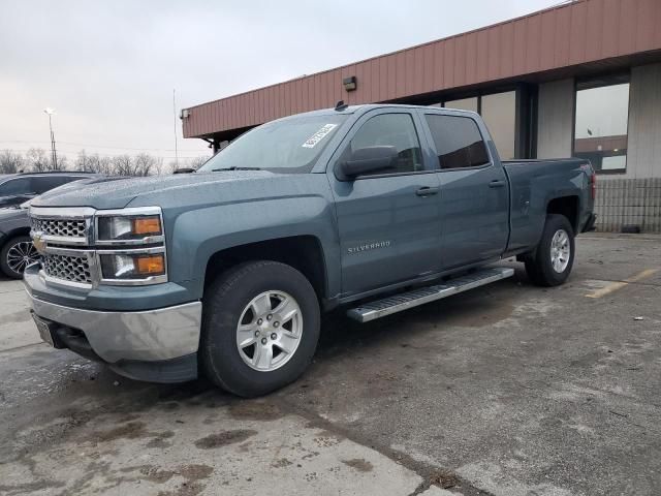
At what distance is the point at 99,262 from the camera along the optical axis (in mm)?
3018

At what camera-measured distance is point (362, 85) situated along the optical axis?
14773mm

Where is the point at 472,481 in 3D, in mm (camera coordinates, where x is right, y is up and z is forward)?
(656, -1075, 2469)

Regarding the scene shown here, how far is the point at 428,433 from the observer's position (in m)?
2.93

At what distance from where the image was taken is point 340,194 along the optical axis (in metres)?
3.85

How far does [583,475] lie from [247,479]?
1572mm

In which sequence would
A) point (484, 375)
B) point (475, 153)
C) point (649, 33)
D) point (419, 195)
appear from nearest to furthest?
point (484, 375) → point (419, 195) → point (475, 153) → point (649, 33)

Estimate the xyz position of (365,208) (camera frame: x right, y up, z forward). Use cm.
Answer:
(26, 30, 398)

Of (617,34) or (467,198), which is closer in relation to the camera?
(467,198)

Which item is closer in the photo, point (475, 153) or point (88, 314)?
point (88, 314)

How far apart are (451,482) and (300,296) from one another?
5.14 feet

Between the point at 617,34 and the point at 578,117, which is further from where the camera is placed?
the point at 578,117

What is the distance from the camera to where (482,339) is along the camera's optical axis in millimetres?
4520

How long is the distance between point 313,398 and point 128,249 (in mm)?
1494

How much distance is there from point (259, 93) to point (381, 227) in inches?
613

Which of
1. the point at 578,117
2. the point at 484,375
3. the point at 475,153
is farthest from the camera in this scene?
the point at 578,117

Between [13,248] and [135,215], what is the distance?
23.6ft

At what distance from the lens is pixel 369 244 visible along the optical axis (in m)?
4.02

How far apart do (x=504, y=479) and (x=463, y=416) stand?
2.13ft

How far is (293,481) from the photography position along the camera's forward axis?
2.54 metres

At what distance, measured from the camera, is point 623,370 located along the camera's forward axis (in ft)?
12.1

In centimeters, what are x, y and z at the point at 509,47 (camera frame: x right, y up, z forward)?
(383, 430, 1145)

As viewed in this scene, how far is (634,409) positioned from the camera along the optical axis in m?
3.11
